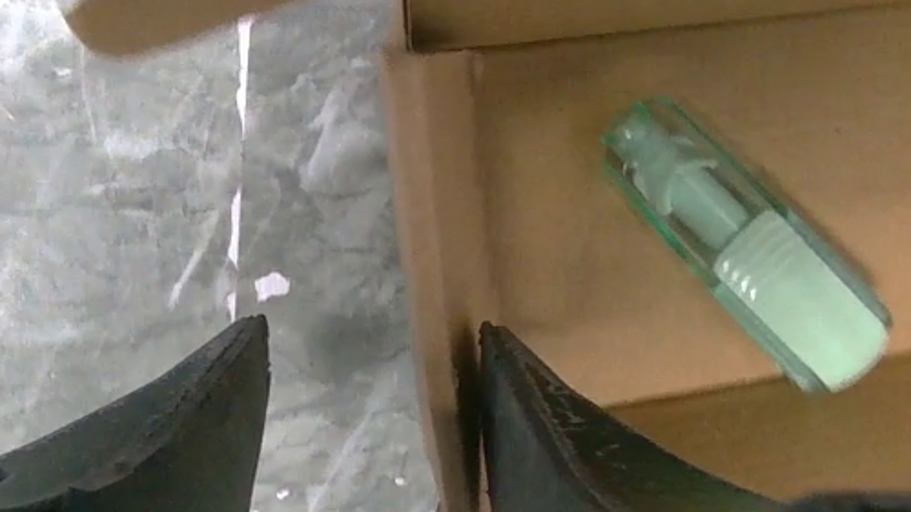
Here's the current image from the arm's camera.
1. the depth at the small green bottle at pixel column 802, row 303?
The small green bottle at pixel column 802, row 303 sits about 0.168 m away.
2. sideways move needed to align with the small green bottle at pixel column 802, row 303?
Should be 0.091 m right.
